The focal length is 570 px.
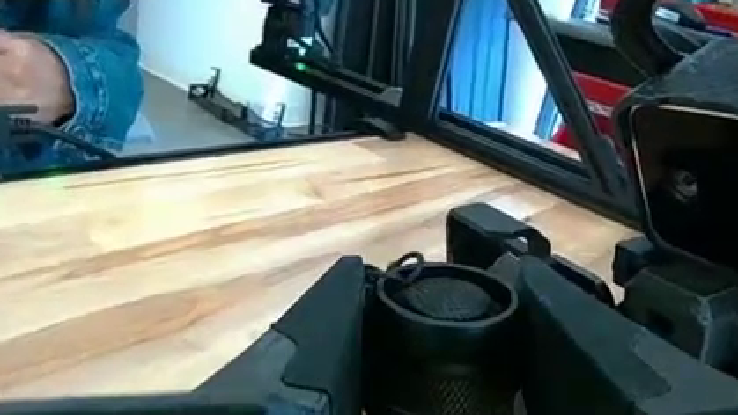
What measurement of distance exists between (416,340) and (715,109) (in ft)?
0.279

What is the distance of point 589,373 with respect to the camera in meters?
0.072

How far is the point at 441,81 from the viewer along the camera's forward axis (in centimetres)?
57.3

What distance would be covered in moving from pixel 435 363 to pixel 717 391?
38 mm

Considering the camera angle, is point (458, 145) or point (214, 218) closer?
point (214, 218)

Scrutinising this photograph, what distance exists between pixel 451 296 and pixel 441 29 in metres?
0.495

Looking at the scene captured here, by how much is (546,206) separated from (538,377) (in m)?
0.398

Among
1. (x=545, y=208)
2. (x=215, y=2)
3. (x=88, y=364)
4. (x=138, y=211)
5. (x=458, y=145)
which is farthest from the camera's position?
(x=215, y=2)

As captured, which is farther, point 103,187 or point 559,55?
point 559,55

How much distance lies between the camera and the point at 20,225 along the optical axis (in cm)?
29.0

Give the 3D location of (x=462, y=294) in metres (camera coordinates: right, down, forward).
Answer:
(0.016, 0.014, 0.096)

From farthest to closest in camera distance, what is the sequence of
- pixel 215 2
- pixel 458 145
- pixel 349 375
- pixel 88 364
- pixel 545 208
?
pixel 215 2, pixel 458 145, pixel 545 208, pixel 88 364, pixel 349 375

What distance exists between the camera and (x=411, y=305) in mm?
92

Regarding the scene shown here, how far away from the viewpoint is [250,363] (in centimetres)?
6.9

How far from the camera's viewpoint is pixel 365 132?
0.559 m

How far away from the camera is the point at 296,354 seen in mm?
71

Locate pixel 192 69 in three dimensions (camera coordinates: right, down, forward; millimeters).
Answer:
(-807, -637, 2674)

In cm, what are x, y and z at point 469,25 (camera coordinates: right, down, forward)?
(10.4, -18.9, 58.7)

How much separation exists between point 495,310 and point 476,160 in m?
0.467

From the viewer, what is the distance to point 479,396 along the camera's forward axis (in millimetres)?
89

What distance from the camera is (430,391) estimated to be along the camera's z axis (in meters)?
0.088

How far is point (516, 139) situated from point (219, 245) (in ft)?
1.190

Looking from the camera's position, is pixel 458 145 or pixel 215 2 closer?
pixel 458 145
